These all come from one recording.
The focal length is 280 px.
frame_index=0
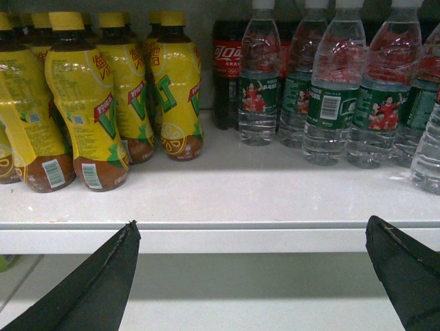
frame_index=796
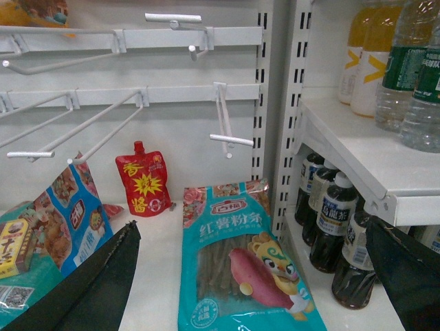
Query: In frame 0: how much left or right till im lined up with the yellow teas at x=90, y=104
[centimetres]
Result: Estimate: 15.3 centimeters to the left.
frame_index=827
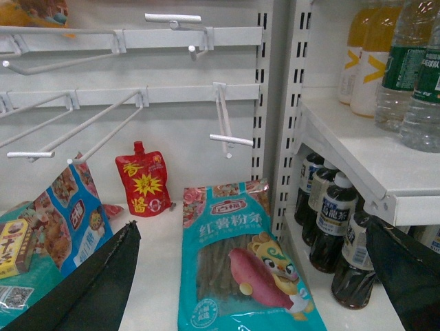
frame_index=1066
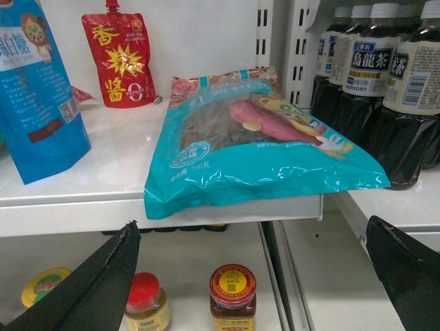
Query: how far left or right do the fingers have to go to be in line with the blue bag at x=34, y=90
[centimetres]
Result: Close to 19.3 centimeters to the left.
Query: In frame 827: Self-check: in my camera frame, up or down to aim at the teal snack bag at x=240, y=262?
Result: Down, as the camera sees it.
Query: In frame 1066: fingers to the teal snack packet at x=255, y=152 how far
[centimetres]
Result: Roughly 15.0 centimeters.
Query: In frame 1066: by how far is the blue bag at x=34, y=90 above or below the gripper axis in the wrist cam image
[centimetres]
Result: Just 0.4 centimeters up.
